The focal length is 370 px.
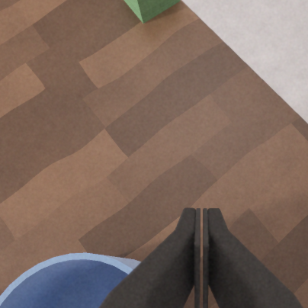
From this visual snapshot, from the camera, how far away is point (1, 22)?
342mm

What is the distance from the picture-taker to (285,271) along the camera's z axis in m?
0.25

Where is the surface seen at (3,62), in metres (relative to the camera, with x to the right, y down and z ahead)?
(-0.127, -0.079, 0.328)

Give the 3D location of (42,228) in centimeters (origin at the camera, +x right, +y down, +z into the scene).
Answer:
(-8.0, 5.4, 27.9)

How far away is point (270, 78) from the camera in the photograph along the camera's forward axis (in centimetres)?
99.3

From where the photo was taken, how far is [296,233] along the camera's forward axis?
25.2cm

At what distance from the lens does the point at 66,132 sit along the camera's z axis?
0.985 feet

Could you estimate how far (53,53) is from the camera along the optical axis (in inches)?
12.78

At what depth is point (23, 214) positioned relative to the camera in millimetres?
285

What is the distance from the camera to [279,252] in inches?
9.83

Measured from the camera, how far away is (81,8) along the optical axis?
336 mm

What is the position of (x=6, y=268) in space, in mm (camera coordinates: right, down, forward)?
(-103, 80, 274)
